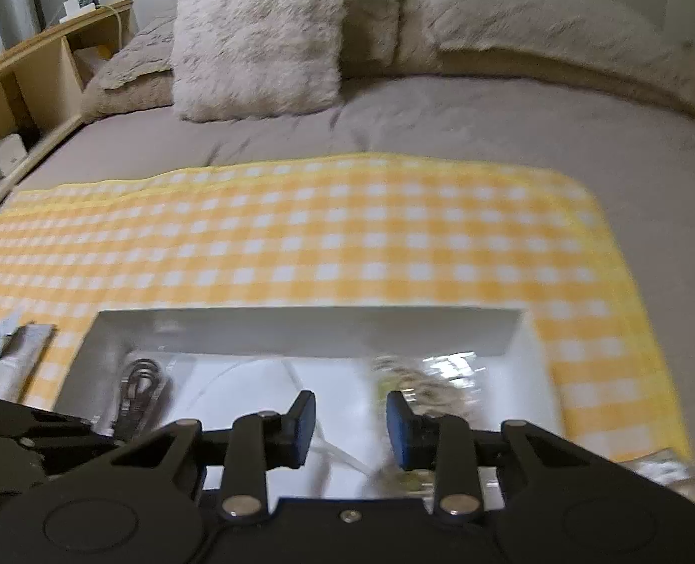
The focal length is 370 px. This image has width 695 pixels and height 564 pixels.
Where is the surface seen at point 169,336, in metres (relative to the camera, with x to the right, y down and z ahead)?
(-0.135, 0.040, 0.258)

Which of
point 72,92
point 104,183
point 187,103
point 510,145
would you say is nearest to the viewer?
point 510,145

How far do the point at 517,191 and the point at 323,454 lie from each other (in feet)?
1.089

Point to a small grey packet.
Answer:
[12,350]

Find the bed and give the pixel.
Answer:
[496,120]

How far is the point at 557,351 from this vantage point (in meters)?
0.242

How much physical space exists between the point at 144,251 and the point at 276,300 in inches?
7.55

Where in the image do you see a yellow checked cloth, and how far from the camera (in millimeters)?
[326,240], 344 millimeters

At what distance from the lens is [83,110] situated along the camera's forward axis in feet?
2.333

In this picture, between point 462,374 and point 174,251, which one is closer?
point 462,374

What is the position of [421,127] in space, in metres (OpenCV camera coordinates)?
(0.105, -0.222, 0.494)

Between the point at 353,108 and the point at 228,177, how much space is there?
24.7 centimetres

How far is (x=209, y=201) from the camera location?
42.0 cm

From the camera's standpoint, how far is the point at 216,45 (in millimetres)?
530

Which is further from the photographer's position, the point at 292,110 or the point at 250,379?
the point at 292,110

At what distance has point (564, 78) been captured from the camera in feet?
1.973

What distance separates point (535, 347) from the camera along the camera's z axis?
0.194m

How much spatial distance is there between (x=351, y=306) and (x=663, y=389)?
252mm

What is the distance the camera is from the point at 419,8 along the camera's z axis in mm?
627

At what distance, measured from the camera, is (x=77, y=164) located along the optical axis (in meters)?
0.575
